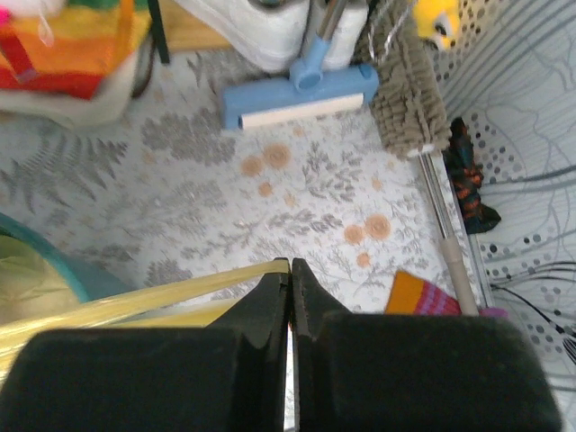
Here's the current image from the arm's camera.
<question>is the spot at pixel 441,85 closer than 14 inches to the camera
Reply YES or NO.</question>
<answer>NO</answer>
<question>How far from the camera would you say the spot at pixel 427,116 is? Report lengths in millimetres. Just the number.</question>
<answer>498</answer>
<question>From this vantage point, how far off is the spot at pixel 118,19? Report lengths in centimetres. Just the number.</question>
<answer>45.7</answer>
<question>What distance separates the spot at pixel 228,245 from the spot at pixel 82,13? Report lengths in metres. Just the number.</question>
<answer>0.359</answer>
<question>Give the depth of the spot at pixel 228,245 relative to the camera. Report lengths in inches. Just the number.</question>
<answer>18.5</answer>
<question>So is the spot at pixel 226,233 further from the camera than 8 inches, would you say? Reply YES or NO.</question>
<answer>YES</answer>
